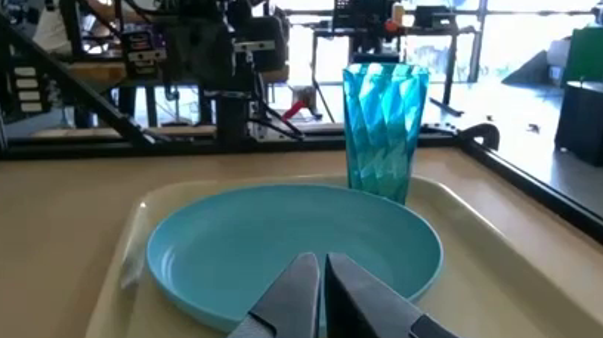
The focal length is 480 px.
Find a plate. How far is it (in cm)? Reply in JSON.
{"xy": [225, 244], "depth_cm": 47.5}
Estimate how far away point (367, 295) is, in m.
0.083
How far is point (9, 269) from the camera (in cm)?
43.5
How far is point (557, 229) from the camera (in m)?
0.560
